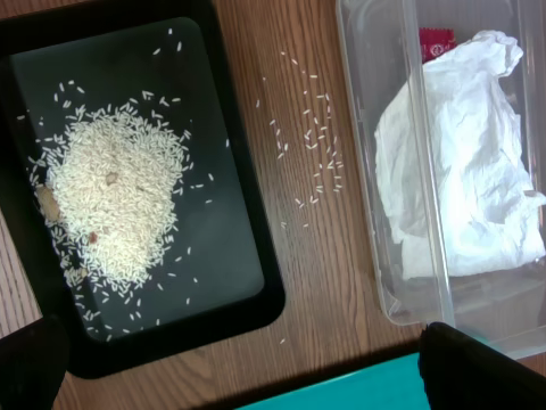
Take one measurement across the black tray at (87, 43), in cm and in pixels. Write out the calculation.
Real span ~ 20.6 cm
Opposite edges: (2, 210), (247, 149)
Span in pixels = sqrt((247 - 2)**2 + (210 - 149)**2) = 252 px
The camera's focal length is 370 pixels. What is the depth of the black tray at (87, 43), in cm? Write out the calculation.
Distance = focal length * real span / span in pixels = 370 * 20.6 / 252 = 30.2 cm
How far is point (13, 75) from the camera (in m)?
0.284
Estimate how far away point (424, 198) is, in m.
0.259
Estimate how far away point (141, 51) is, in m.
0.295
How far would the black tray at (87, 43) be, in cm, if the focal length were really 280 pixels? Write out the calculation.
Distance = focal length * real span / span in pixels = 280 * 20.6 / 252 = 22.9 cm
